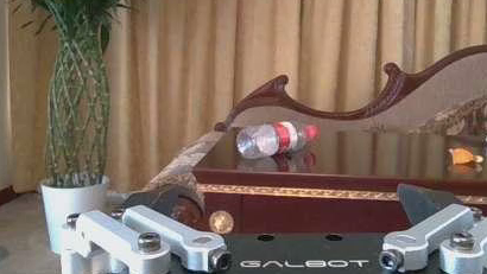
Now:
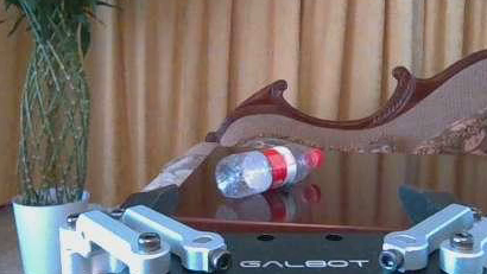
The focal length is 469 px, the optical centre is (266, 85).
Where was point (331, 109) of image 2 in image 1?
[329, 102]
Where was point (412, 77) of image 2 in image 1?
[402, 73]
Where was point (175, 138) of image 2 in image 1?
[185, 128]
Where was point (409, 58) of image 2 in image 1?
[400, 55]
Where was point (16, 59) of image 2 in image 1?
[37, 56]
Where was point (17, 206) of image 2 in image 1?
[45, 188]
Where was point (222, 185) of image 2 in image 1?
[241, 149]
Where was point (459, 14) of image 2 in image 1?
[446, 15]
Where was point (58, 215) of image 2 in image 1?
[84, 195]
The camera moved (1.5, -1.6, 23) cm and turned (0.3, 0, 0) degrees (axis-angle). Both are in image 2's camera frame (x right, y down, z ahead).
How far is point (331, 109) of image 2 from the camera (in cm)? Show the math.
Same point in image 1: (329, 102)
Lens distortion: small
Without the rotation = (329, 102) rotated by (-0.3, 0, 0) degrees = (329, 104)
Disparity in y = 104 − 109 = -5 px, too small to triangulate
Depth by eye ≈ 269.8 cm
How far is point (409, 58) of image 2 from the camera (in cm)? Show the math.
Same point in image 1: (400, 55)
Lens distortion: small
Without the rotation = (400, 55) rotated by (-0.3, 0, 0) degrees = (400, 57)
Disparity in x = 400 − 409 = -9 px, too small to triangulate
Depth by eye ≈ 259.9 cm
